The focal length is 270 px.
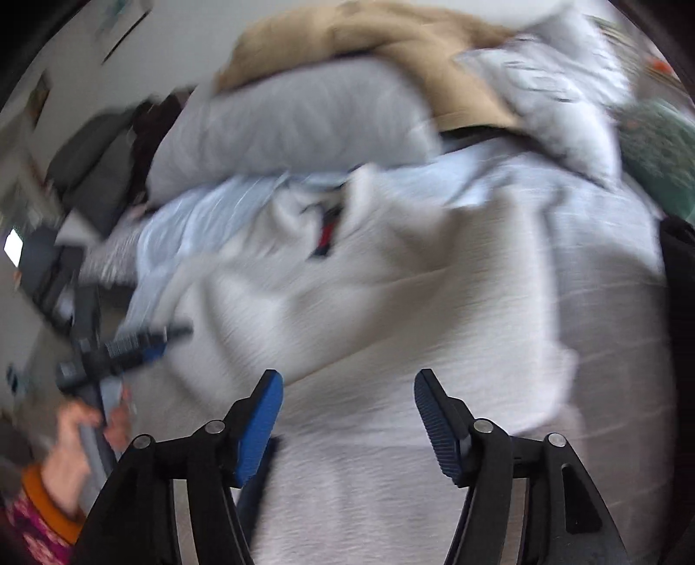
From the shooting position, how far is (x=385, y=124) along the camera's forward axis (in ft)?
1.164

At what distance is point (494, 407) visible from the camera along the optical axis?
14.2 centimetres

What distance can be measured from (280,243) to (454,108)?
34.9cm

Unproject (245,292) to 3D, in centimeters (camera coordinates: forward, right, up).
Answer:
(34.4, -14.1, 1.6)

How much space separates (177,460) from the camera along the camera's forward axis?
0.059 metres

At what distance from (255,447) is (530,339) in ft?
0.563

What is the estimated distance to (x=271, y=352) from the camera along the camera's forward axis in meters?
0.275

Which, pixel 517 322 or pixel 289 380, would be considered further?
pixel 289 380

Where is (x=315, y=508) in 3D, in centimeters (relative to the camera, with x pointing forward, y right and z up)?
(16.1, -2.6, -15.6)

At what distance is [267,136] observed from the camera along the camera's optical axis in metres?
0.425

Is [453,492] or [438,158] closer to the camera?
[453,492]

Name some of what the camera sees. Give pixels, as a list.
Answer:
- orange cuff [43,500]

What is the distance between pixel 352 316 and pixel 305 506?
189 millimetres

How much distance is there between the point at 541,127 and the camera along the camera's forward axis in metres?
0.300

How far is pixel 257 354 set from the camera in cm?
27.8

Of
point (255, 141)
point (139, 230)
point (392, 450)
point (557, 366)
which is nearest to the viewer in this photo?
point (557, 366)

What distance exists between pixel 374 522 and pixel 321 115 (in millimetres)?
538

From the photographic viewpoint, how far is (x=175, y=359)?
300 mm
